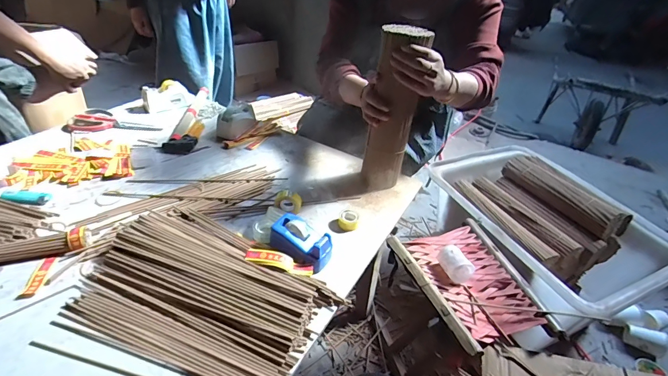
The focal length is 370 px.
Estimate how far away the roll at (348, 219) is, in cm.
68.9
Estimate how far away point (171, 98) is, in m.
0.943
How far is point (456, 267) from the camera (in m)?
0.760
